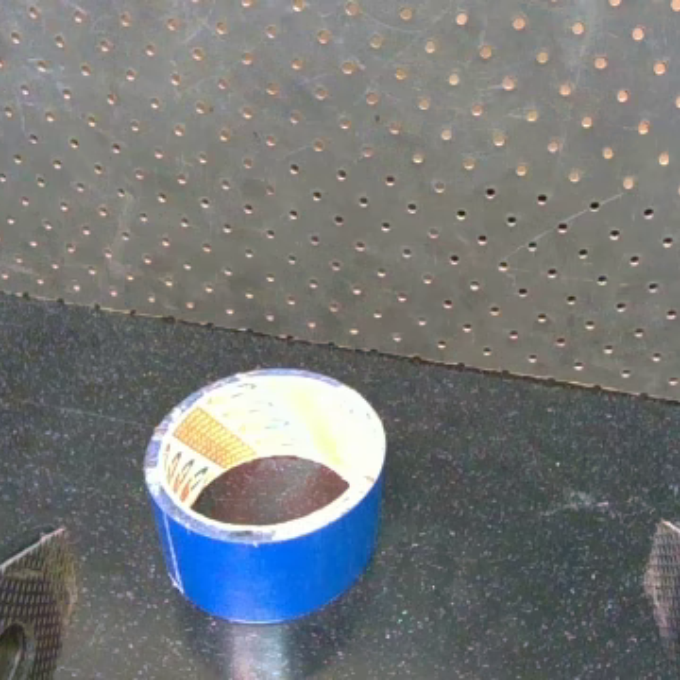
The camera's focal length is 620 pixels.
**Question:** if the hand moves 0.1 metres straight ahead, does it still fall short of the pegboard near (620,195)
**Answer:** Yes

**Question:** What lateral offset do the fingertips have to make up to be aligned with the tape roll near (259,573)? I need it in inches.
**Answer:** Probably 1.4 inches left.

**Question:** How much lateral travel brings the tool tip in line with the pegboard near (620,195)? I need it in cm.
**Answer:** Around 11.8 centimetres right.

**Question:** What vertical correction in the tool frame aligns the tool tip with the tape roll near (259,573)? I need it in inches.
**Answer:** It's 3.6 inches down in the gripper's frame.

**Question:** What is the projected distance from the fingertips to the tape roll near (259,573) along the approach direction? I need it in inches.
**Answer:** Close to 2.9 inches.

